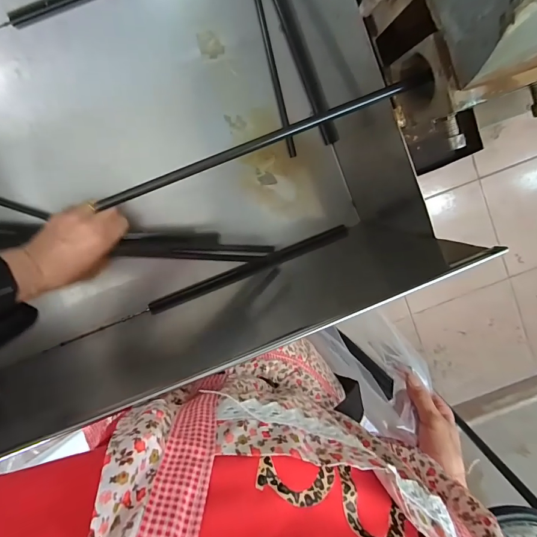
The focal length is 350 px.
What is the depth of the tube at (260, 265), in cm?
47.0
